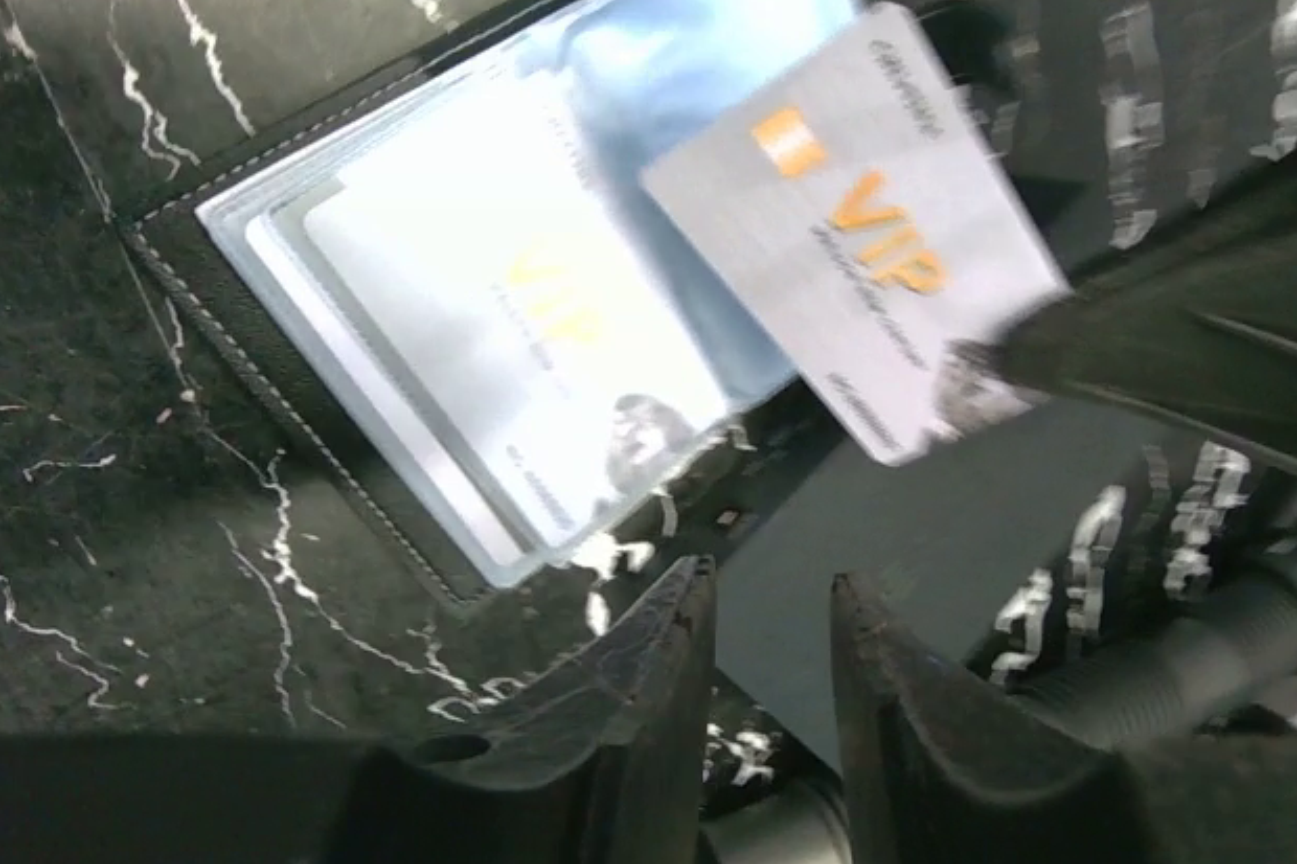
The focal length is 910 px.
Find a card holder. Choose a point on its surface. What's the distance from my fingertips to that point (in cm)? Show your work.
Where the fingertips would meet: pixel (768, 582), depth ≈ 14.9 cm
Card holder: pixel (346, 356), depth ≈ 16.6 cm
Forward = object depth - fingertip depth = 16.6 - 14.9 = 1.7 cm
Right of the fingertips ≈ -7.8 cm
Down from the fingertips ≈ -3.9 cm
Distance = sqrt(forward^2 + right^2 + down^2) = sqrt(1.7^2 + (-7.8)^2 + (-3.9)^2) = 8.9 cm
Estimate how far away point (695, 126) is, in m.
0.19
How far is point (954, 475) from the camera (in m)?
0.25
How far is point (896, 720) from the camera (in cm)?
8.3
